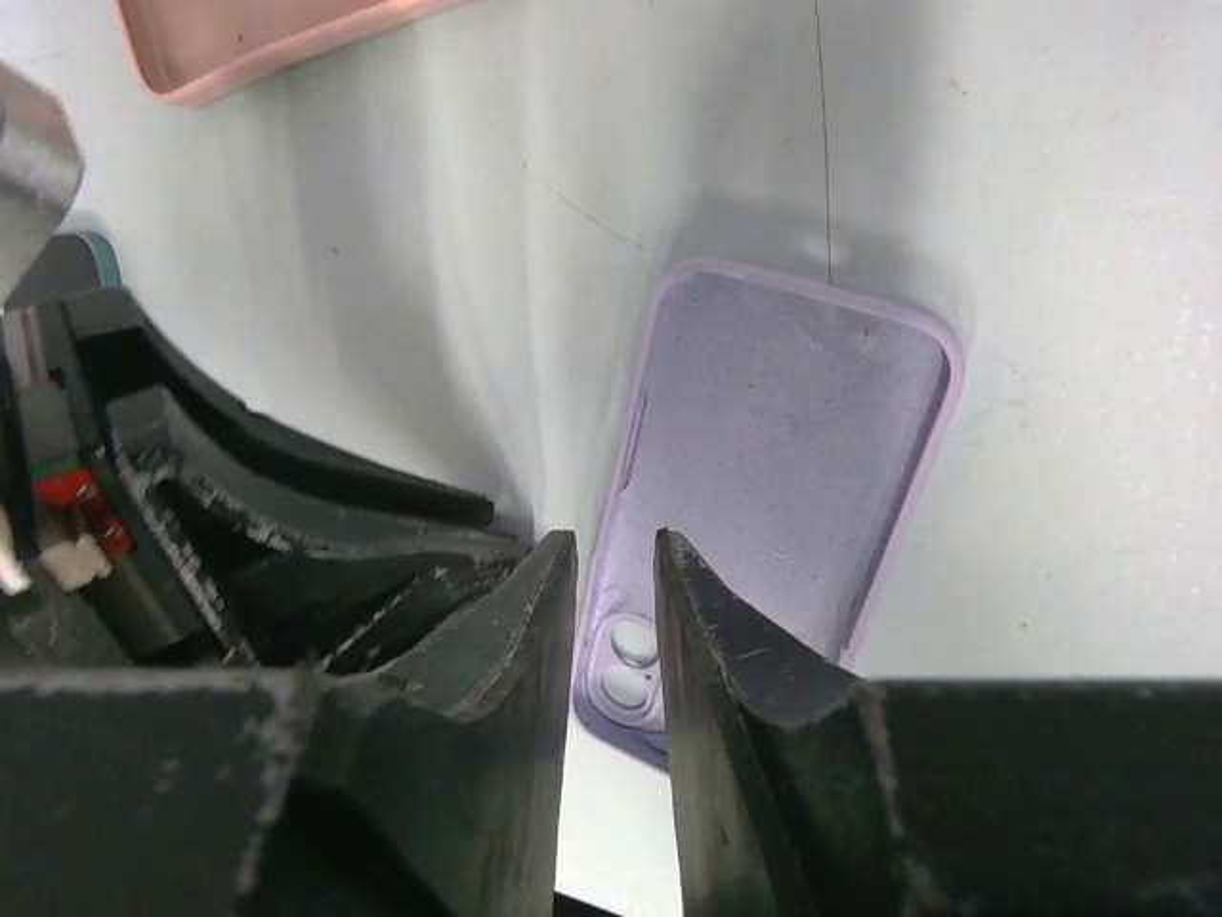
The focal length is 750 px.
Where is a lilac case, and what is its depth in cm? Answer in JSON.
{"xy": [795, 400], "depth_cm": 18.7}
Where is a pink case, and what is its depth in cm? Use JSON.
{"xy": [197, 48], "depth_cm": 24.0}
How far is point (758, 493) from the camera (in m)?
0.20
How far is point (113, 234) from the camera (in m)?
0.28
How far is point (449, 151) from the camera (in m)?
0.21
